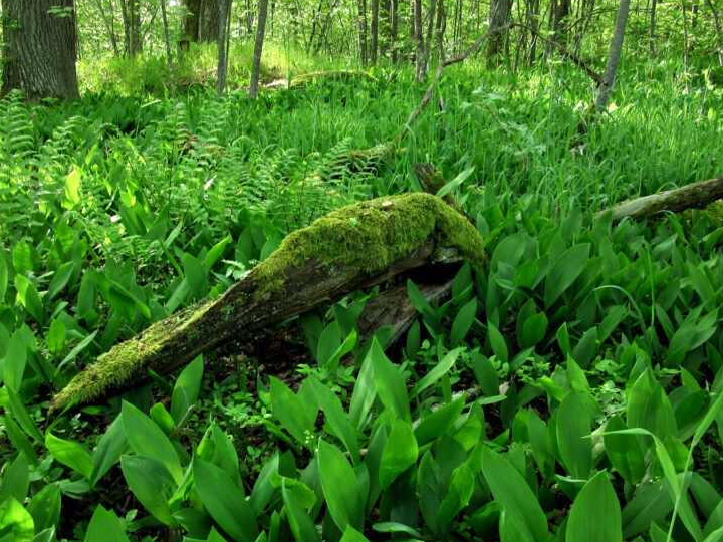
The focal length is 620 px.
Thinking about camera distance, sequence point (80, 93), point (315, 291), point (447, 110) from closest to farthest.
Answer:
1. point (315, 291)
2. point (447, 110)
3. point (80, 93)

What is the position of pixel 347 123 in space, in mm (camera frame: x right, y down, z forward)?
(-101, -1097, 4664)

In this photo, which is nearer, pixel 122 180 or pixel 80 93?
pixel 122 180

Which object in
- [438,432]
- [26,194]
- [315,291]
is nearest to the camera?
[438,432]

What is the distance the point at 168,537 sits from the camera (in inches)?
60.7

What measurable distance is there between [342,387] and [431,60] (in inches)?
288

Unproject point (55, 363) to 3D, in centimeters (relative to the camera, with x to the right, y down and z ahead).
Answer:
(-105, 32, 210)

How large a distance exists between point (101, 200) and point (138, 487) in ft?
7.74

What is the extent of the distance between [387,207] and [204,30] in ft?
34.0

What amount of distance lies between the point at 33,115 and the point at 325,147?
115 inches

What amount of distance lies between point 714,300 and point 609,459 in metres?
1.24

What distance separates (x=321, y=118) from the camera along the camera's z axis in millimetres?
4855

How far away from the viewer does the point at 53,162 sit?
12.7ft

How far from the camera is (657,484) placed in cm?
138

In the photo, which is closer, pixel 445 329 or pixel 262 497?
pixel 262 497

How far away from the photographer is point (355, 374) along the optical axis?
214 cm

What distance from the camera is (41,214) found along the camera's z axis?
306 cm

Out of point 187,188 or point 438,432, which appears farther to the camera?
point 187,188

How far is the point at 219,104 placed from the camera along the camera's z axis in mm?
4308

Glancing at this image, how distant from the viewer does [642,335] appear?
7.88 ft

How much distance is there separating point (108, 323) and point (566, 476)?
5.22ft

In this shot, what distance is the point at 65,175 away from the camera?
3.72 meters

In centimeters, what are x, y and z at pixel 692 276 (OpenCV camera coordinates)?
(134, 2, 250)
